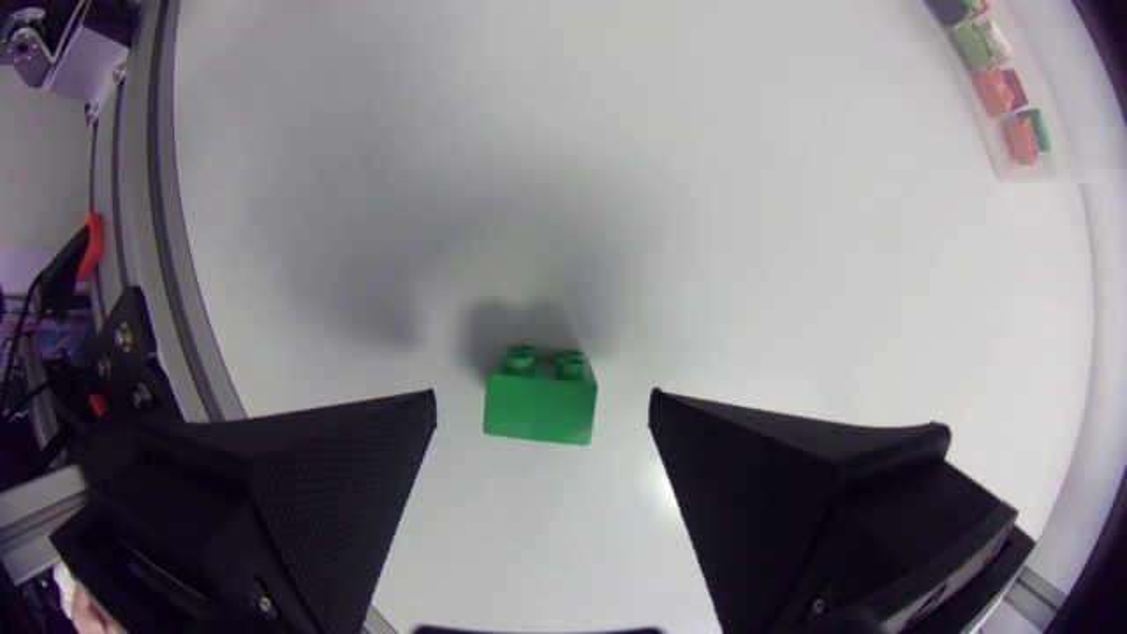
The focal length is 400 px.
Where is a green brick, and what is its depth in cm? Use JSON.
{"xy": [541, 388], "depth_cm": 11.1}
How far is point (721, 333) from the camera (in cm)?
13.9
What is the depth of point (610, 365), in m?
0.141
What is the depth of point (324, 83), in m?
0.141
